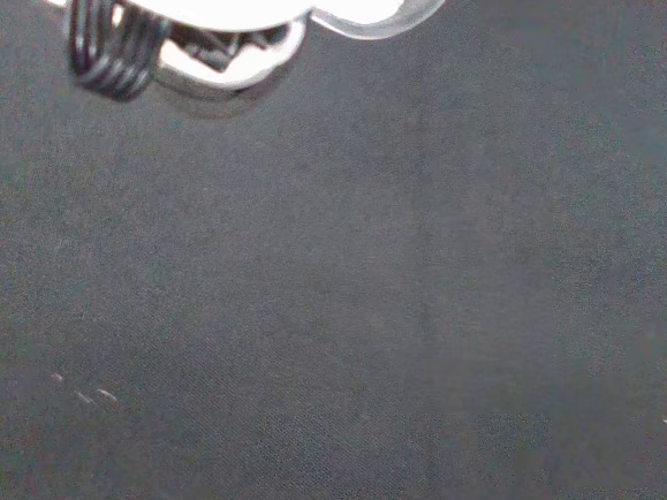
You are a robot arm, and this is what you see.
| depth to pixel x=358, y=192 | 25.1 centimeters |
| spatial distance pixel x=386, y=227 to pixel x=453, y=439 | 7.5 centimeters |
| depth at pixel x=174, y=404 | 20.4 centimeters |
| pixel x=426, y=454 distance to camera | 21.6 centimeters |
| pixel x=386, y=227 or pixel x=302, y=474 farther away | pixel x=386, y=227 |
| pixel x=453, y=439 depth from viewpoint | 22.0 centimeters |
| pixel x=392, y=483 observed depth | 20.9 centimeters |
